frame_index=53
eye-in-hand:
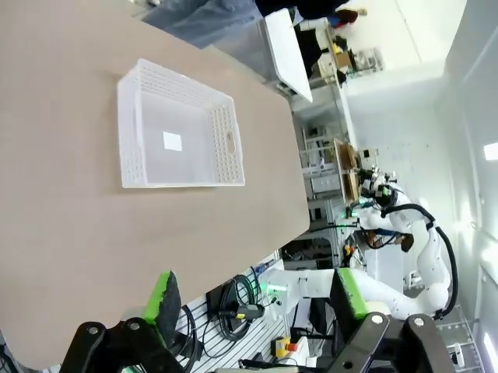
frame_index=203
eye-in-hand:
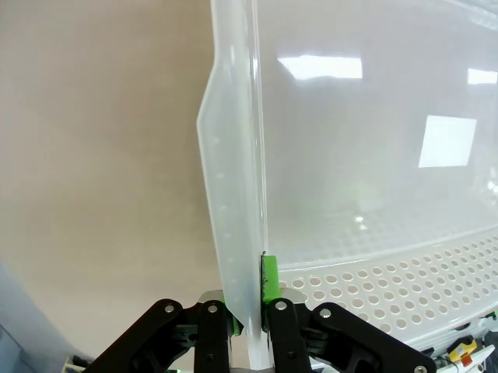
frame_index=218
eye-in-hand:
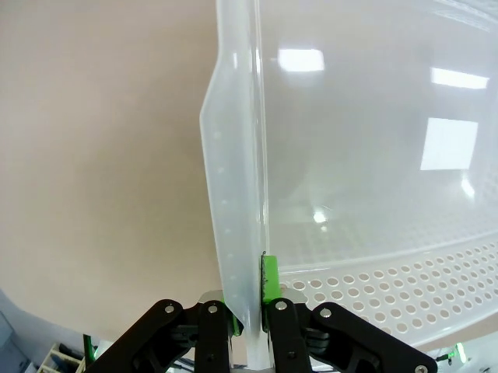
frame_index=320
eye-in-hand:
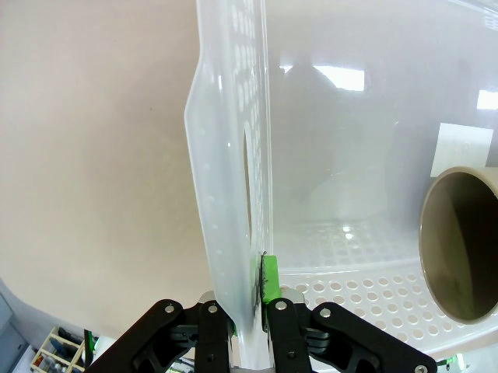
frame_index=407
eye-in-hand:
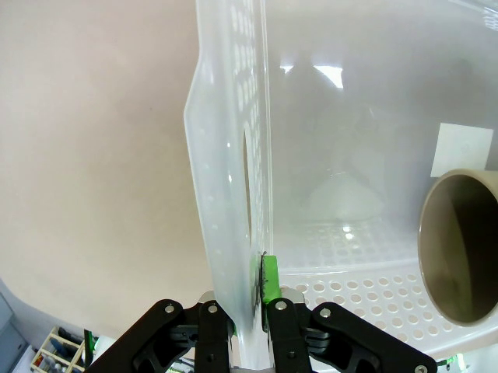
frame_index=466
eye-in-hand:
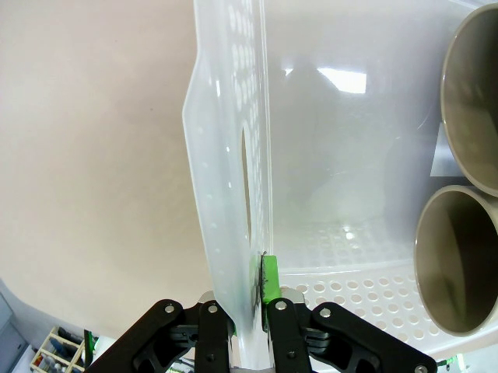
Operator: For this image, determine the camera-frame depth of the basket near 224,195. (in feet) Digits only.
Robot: 0.3
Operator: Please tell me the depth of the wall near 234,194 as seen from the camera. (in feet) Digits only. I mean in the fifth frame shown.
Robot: 0.3
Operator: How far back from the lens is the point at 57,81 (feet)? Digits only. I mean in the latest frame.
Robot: 0.5
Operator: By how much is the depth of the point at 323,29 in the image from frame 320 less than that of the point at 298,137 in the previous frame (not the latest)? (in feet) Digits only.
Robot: 0.1
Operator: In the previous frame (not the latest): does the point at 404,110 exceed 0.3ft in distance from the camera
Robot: Yep
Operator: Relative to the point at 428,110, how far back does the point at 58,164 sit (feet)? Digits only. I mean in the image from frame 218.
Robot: 0.2
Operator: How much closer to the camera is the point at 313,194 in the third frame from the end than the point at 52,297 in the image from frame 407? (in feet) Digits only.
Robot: 0.4
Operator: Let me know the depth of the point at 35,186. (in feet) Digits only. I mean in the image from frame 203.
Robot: 0.6
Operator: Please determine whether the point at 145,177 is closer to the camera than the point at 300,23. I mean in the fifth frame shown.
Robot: Nope
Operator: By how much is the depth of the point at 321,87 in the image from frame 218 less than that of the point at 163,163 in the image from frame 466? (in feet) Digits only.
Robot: 0.1
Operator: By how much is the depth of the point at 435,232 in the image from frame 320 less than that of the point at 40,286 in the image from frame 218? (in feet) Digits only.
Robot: 0.4
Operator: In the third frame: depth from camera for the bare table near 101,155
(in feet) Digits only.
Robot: 0.7
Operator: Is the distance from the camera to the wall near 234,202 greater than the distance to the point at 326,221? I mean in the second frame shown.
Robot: Nope
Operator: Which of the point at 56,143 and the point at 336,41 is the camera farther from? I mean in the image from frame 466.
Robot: point at 56,143
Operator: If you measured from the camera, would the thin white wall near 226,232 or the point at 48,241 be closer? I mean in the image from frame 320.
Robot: thin white wall near 226,232
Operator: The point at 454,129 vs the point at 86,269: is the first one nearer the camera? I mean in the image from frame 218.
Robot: Yep
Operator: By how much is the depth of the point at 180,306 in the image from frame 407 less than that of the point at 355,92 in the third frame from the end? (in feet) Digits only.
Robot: 0.2
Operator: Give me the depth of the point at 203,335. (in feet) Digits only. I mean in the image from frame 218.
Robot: 0.3
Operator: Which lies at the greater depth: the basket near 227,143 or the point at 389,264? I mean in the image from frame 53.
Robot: point at 389,264
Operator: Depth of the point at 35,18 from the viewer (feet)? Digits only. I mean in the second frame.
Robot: 0.4
